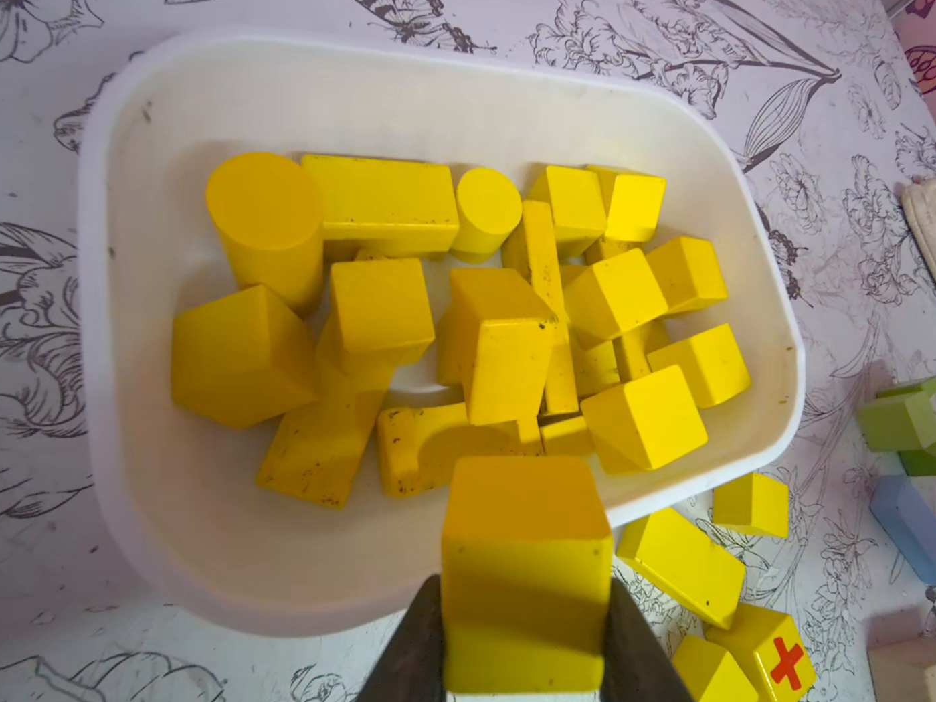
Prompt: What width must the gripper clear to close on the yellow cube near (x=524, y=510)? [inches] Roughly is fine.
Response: 1 inch

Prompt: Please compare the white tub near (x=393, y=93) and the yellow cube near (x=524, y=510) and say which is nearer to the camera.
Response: The yellow cube

